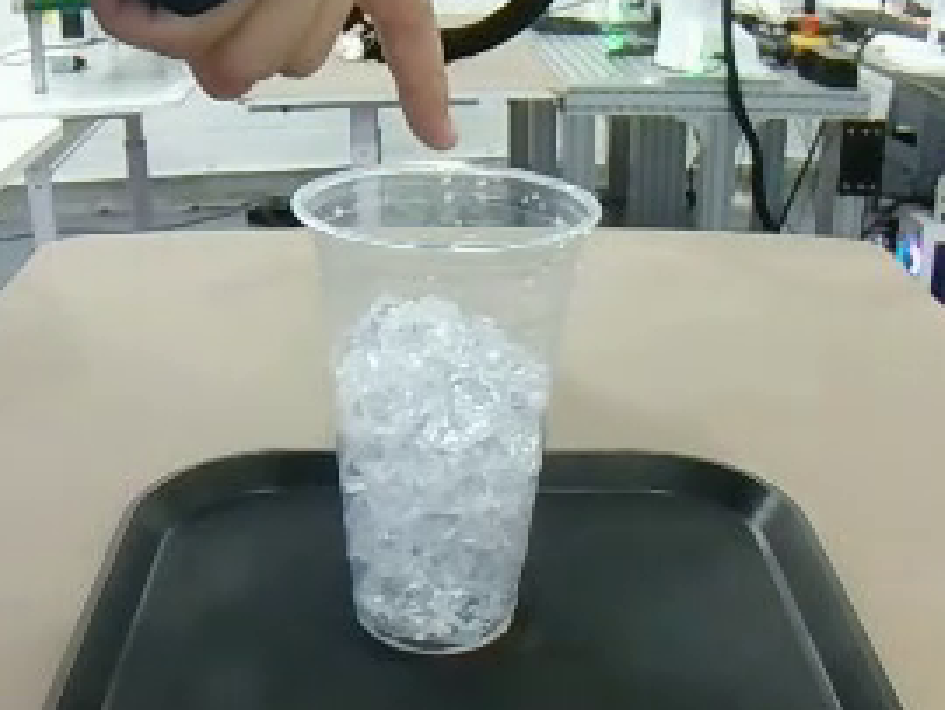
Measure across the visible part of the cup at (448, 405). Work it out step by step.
Real span ≈ 16.0 cm
Endpoints: (448, 166), (448, 652)
Apparent span = 652 − 166 = 486 px
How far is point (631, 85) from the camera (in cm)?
207.3
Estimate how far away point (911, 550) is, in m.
0.472
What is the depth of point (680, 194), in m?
2.628
